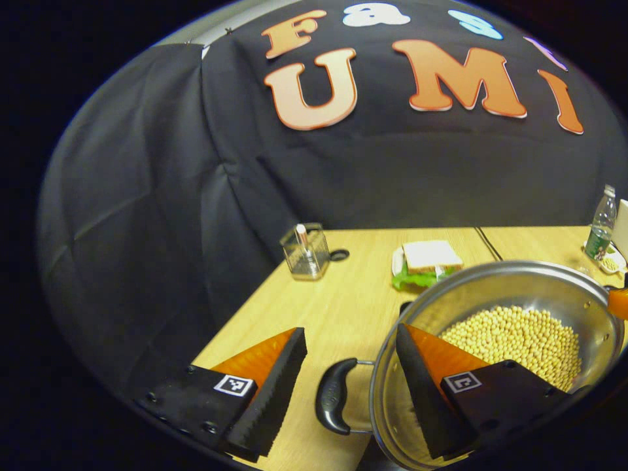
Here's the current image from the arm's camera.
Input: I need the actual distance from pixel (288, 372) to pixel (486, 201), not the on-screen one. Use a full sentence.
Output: The distance of pixel (288, 372) from pixel (486, 201) is about 68.0 cm.
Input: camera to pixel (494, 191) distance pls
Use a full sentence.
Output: The camera sees pixel (494, 191) at a depth of 43.8 cm.
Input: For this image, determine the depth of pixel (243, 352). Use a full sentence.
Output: The estimated depth of pixel (243, 352) from the camera is 9.7 cm.
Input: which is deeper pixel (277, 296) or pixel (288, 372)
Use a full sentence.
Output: From the camera's viewpoint, the farther of pixel (277, 296) and pixel (288, 372) is pixel (277, 296).
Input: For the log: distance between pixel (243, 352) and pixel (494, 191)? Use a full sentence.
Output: The segment joining pixel (243, 352) and pixel (494, 191) has a length of 70.8 cm.
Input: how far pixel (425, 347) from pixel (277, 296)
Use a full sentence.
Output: From pixel (425, 347) to pixel (277, 296) it is 37.8 cm.
